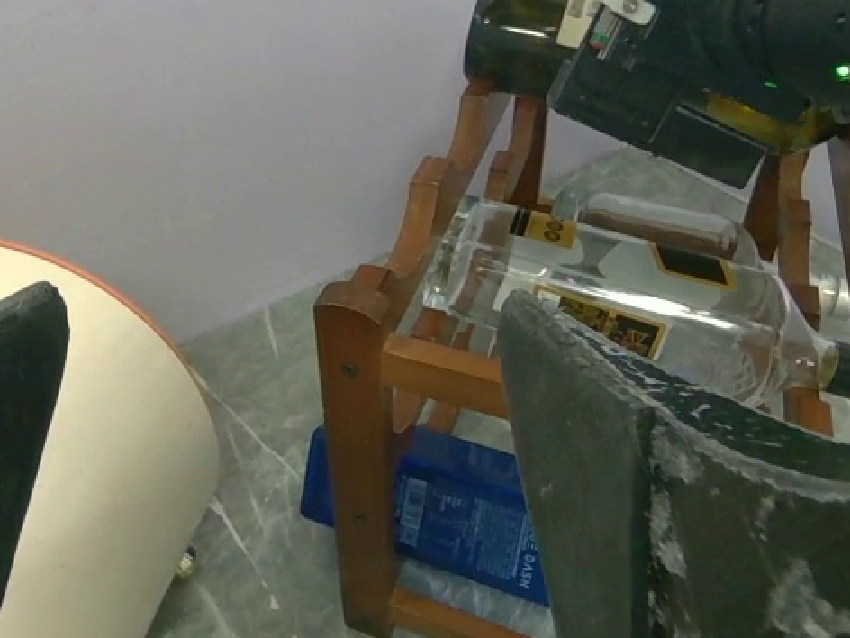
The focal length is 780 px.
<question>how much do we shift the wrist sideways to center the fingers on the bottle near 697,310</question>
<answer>21.4 centimeters to the right</answer>
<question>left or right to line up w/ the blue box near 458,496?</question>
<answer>Right</answer>
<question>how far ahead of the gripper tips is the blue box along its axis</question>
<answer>About 7.3 centimeters</answer>
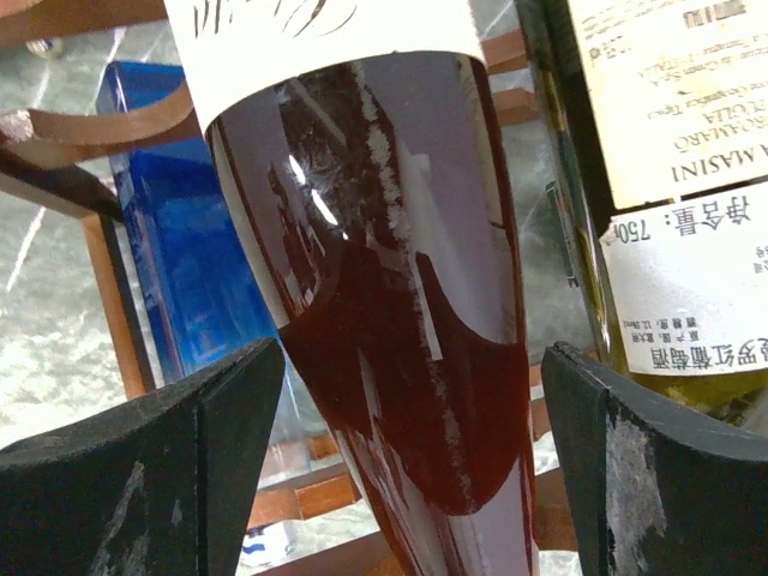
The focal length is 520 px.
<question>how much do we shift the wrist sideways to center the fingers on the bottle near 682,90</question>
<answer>6.6 centimeters to the right</answer>
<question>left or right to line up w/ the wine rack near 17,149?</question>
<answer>Left</answer>
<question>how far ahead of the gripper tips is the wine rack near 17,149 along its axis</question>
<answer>About 12.1 centimeters</answer>
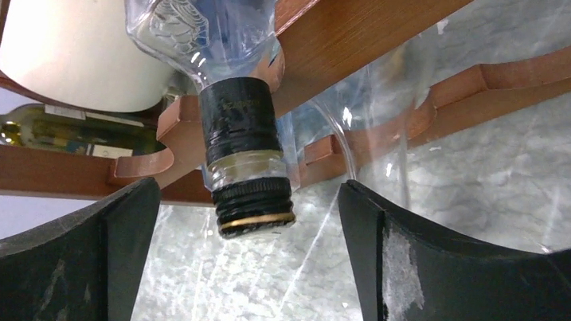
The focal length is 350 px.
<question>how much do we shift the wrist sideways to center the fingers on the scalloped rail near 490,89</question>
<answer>11.4 centimeters to the right</answer>
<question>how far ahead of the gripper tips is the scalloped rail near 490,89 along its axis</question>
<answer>About 4.3 centimeters</answer>
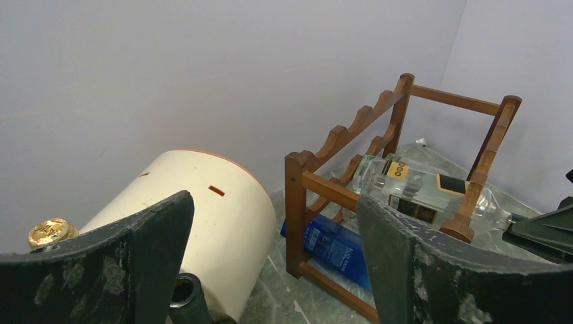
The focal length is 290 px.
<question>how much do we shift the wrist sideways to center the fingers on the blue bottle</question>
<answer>8.7 centimeters to the right</answer>
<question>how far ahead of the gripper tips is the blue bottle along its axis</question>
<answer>About 12.6 centimeters</answer>
